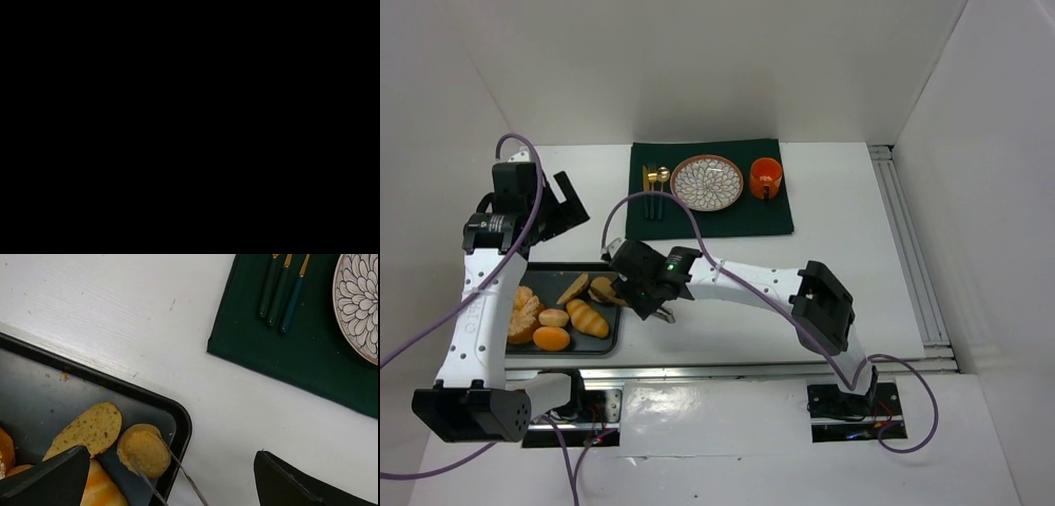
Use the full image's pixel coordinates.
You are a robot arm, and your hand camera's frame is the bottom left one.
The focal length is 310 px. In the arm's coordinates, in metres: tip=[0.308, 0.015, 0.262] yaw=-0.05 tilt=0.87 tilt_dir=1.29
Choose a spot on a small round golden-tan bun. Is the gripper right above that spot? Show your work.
Small round golden-tan bun: pixel (144, 451)
Spot straight below the gripper: (127, 424)
Offset right in the picture ≈ 0.016 m
Offset up in the picture ≈ -0.029 m
Picture right, in the arm's axes = (cos(yaw), sin(yaw)) = (cos(-0.05), sin(-0.05)) = (0.999, -0.050)
Picture up, in the arm's axes = (-sin(yaw), cos(yaw)) = (0.050, 0.999)
Move = offset right × picture right + offset up × picture up = 0.016 × (0.999, -0.050) + (-0.029) × (0.050, 0.999) = (0.015, -0.030) m
Target = tip + move = (0.308, 0.015) + (0.015, -0.030) = (0.323, -0.015) m
Length of the move = √(0.015² + (-0.030)²) = 0.034 m
Lined up (within 0.02 m)? 0.034 ≥ 0.02, so no
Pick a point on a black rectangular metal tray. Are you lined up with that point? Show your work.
Black rectangular metal tray: pixel (2, 379)
Spot straight below the gripper: (127, 424)
Offset right in the picture ≈ -0.142 m
Offset up in the picture ≈ 0.054 m
Picture right, in the arm's axes = (cos(yaw), sin(yaw)) = (cos(-0.05), sin(-0.05)) = (0.999, -0.050)
Picture up, in the arm's axes = (-sin(yaw), cos(yaw)) = (0.050, 0.999)
Move = offset right × picture right + offset up × picture up = -0.142 × (0.999, -0.050) + 0.054 × (0.050, 0.999) = (-0.139, 0.061) m
Target = tip + move = (0.308, 0.015) + (-0.139, 0.061) = (0.169, 0.076) m
Length of the move = √((-0.139)² + 0.061²) = 0.152 m
Lined up (within 0.02 m)? 0.152 ≥ 0.02, so no
